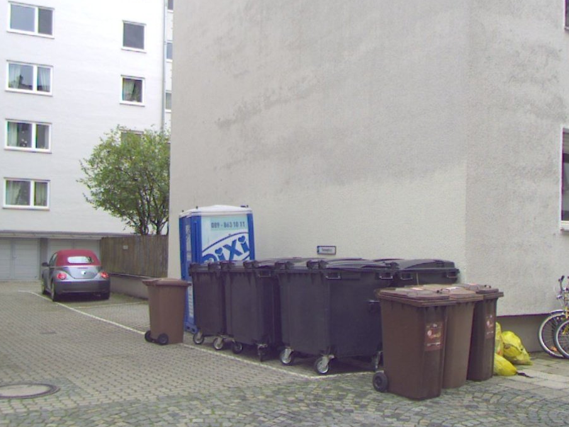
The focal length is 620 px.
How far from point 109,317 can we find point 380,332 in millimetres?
8407

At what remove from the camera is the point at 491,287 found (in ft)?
27.8

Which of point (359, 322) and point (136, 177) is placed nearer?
point (359, 322)

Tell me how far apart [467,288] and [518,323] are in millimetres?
2423

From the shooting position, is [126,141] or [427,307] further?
[126,141]

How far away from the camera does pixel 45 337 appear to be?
10.5 metres

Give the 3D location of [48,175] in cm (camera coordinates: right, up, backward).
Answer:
(-1196, 183, -3053)

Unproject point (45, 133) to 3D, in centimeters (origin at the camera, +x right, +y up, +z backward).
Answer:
(-1213, 385, -3065)

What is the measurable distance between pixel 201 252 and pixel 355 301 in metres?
4.49

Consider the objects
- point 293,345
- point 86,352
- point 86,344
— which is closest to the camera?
point 293,345

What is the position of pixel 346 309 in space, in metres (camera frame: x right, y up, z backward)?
(0.72, -1.10, -7.39)

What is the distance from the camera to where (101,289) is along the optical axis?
18882 mm

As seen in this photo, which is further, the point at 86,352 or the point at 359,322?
the point at 86,352

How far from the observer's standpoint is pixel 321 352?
7268 millimetres

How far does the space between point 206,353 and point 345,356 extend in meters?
1.96

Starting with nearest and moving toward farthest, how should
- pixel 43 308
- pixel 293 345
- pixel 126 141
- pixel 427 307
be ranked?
pixel 427 307 < pixel 293 345 < pixel 43 308 < pixel 126 141

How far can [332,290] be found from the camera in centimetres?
729

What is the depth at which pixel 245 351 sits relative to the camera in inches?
355

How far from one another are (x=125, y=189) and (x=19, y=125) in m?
16.4

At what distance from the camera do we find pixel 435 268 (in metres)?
8.18

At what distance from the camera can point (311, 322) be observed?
7.40m

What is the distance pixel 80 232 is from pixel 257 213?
20.6m

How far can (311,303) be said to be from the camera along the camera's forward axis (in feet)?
24.0
